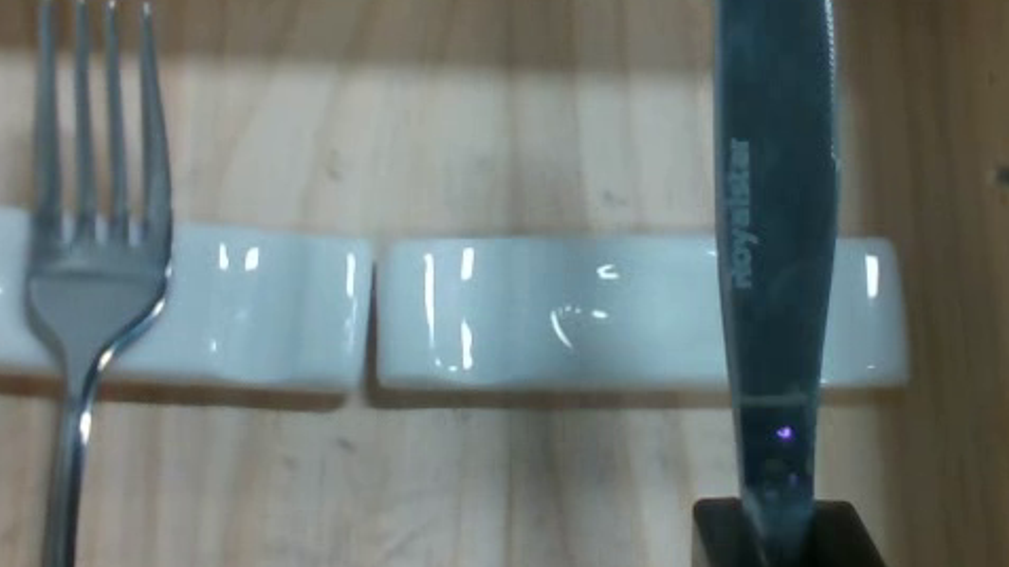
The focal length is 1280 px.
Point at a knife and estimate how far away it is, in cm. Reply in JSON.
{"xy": [777, 28], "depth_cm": 16.3}
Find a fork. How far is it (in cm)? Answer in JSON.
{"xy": [94, 276], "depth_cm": 25.6}
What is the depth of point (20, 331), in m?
0.26
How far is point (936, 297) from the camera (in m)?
0.29
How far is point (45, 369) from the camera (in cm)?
25.5
